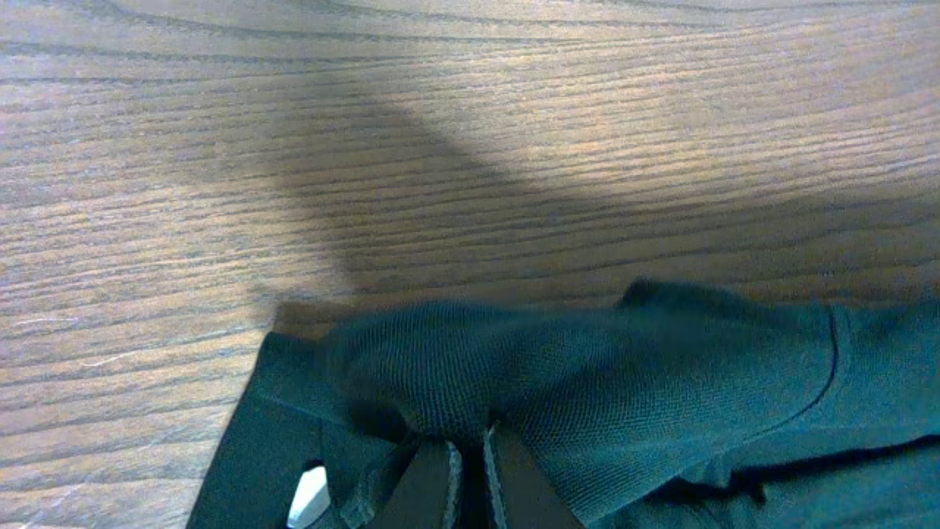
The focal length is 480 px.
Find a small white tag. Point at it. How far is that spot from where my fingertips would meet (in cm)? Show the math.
Where the fingertips would meet: pixel (469, 434), depth: about 9.5 cm
Small white tag: pixel (312, 497), depth: about 20.8 cm
Ahead = object depth - fingertip depth = 20.8 - 9.5 = 11.3 cm
Right of the fingertips: about -7.0 cm
Down from the fingertips: about 6.8 cm
Total distance = sqrt(ahead^2 + right^2 + down^2) = sqrt(11.3^2 + (-7.0)^2 + 6.8^2) = 14.9 cm
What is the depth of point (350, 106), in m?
0.238
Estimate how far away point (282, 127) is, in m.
0.230
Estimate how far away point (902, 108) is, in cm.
31.5
